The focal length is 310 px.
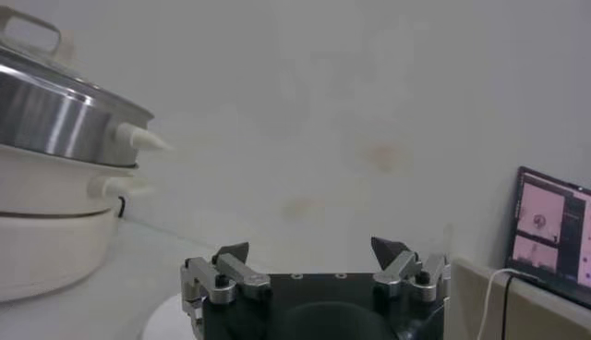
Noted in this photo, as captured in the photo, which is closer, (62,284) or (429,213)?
(62,284)

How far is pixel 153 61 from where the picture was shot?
0.687 meters

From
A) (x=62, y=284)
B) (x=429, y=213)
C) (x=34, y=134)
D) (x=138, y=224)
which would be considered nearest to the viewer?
(x=34, y=134)

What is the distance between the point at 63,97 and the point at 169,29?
49.7 centimetres

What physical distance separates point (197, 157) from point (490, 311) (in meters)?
0.677

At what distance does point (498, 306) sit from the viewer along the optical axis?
22.15 inches

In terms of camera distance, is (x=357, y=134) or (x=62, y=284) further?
(x=357, y=134)

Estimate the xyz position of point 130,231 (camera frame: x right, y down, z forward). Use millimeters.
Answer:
(-333, 111, 602)

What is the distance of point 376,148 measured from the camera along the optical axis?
719 millimetres

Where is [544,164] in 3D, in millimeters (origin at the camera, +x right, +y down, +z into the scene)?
(627, -27, 766)

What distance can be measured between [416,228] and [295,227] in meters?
0.295

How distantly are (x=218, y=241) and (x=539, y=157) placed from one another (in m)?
0.821

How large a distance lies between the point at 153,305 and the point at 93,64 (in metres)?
0.593

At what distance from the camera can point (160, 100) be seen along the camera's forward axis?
687 millimetres

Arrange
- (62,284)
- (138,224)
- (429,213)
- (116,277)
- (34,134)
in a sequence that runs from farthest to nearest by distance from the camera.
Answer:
(429,213) → (138,224) → (116,277) → (62,284) → (34,134)

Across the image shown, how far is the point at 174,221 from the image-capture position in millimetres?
679

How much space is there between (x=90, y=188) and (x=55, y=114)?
0.080m

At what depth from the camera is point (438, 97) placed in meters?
0.729

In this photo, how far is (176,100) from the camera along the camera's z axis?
2.257 ft

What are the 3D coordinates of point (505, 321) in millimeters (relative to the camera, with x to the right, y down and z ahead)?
(374, 263, 541)

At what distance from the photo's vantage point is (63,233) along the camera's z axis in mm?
311

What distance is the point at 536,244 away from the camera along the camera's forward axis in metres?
0.718

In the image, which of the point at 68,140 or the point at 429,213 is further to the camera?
the point at 429,213
